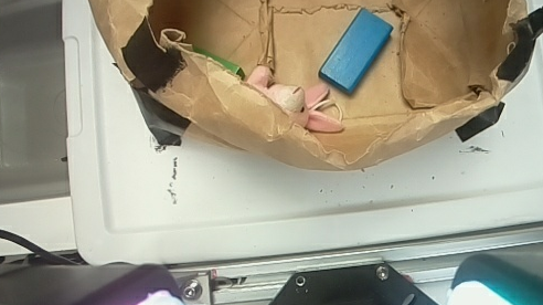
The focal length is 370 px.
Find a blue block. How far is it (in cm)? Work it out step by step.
Position in the image: (357, 50)
Edge pixels: (333, 85), (379, 16)
Apparent size = √((379 - 333)² + (85 - 16)²) = 83 px
Actual size ≈ 6.5 cm
Distance from the camera = focal length · actual size / apparent size = 370 · 6.5 / 83 = 29.0 cm
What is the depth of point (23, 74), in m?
0.344
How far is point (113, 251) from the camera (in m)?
0.278
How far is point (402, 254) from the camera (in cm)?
27.0
